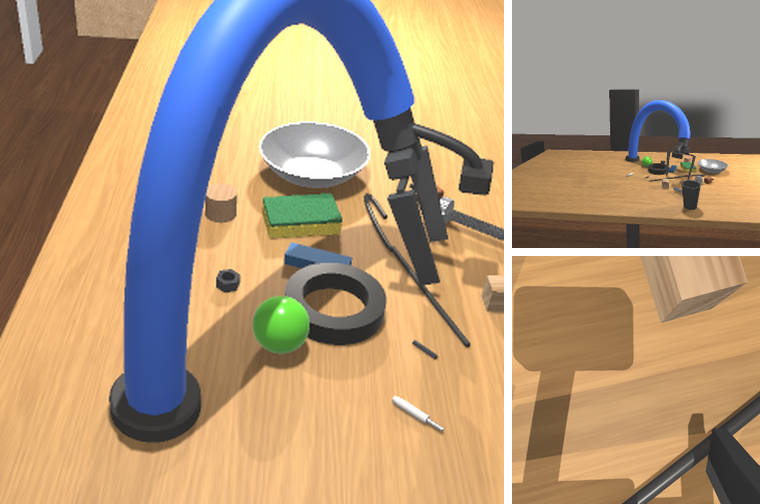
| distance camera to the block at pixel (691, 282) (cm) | 10.1 |
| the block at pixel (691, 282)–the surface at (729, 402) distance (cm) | 6.6 |
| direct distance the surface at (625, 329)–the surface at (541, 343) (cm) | 4.3 |
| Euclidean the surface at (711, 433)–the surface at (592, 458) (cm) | 6.2 |
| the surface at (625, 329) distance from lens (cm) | 12.7 |
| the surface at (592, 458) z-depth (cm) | 12.1 |
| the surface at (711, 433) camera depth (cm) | 13.2 |
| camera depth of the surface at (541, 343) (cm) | 12.0 |
